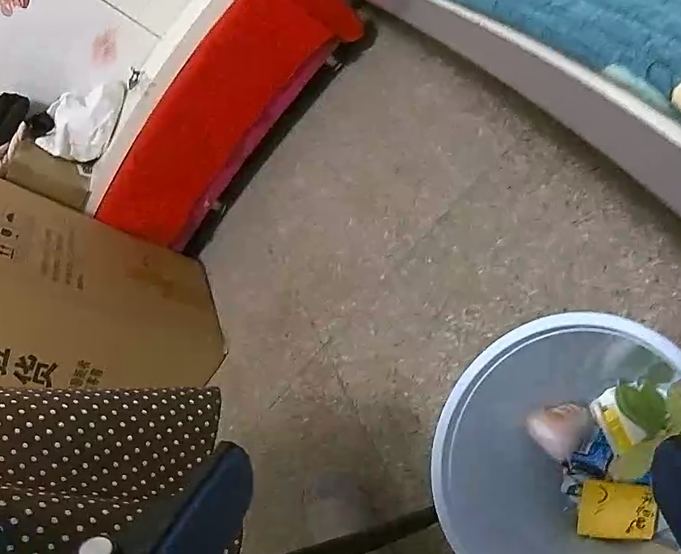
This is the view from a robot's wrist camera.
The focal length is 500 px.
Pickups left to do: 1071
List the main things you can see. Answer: Bin with rubbish, cardboard box, red fabric, polka-dot fabric, white cloth, blue bedding
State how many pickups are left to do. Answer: There are 1071 pickups left to do.
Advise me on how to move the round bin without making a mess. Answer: Hold it by the rim and keep it upright so that nothing inside falls out.
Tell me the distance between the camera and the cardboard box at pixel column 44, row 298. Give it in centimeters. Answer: 90 cm
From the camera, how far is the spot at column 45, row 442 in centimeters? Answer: 31 cm
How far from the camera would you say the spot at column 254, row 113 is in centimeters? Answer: 120 cm
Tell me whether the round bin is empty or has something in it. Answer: The bin has some rubbish in it.
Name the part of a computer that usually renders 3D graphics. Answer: The graphics card (GPU)
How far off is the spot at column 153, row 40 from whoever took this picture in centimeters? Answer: 128 cm
